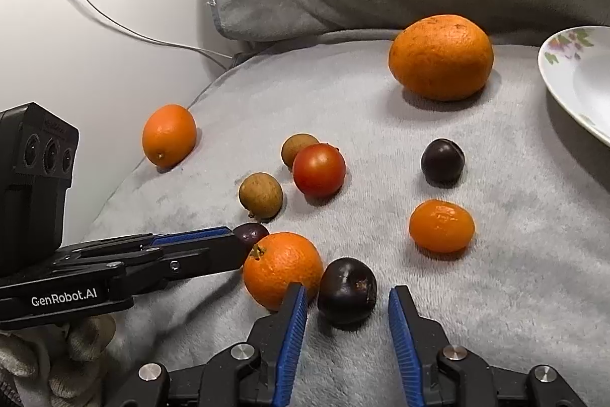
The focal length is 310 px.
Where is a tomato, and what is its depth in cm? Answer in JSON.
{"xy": [319, 168], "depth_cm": 17.0}
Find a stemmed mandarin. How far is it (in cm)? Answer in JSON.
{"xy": [283, 269], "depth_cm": 12.7}
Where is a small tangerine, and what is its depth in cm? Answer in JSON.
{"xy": [441, 227], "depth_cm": 12.6}
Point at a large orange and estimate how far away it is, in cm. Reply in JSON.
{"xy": [441, 57], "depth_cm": 16.7}
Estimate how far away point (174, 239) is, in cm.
16.8
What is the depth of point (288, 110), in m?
0.274
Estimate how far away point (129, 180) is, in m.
0.336
